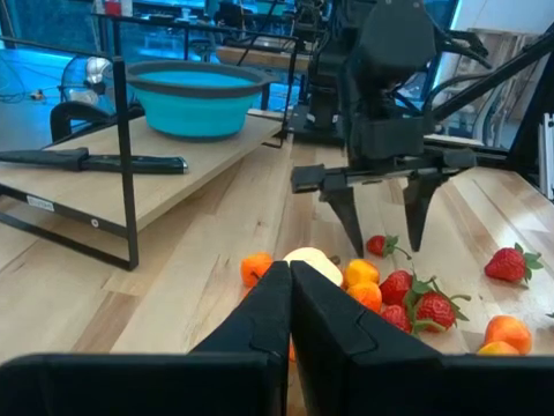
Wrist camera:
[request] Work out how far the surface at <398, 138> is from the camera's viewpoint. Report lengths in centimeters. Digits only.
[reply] 33.3
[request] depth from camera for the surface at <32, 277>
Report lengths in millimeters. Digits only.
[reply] 313
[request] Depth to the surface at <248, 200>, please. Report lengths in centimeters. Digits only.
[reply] 48.4
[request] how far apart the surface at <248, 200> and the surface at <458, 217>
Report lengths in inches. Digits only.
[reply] 11.1
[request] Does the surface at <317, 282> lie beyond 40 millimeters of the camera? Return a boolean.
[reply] True
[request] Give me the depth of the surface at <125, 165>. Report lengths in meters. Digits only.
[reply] 0.291
